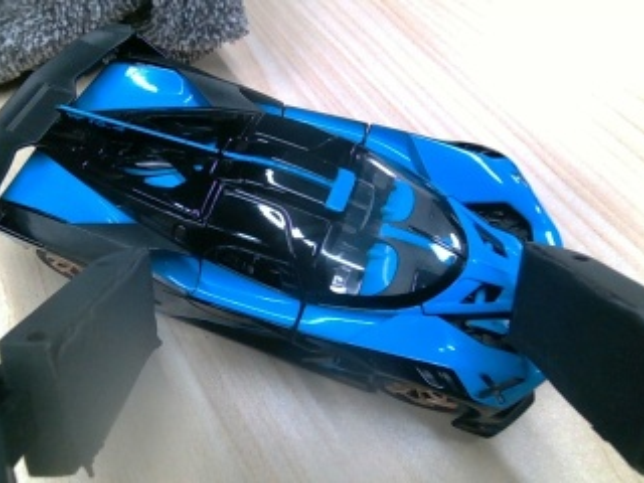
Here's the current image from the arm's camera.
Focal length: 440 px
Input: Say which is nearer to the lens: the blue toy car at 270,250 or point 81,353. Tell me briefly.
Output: Going with point 81,353.
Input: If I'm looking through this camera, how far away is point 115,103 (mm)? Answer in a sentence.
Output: It's about 114 mm away.
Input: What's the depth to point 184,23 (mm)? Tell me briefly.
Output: 144 mm.
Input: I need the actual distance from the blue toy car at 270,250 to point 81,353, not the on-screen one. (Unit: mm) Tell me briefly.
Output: Roughly 44 mm in a straight line.
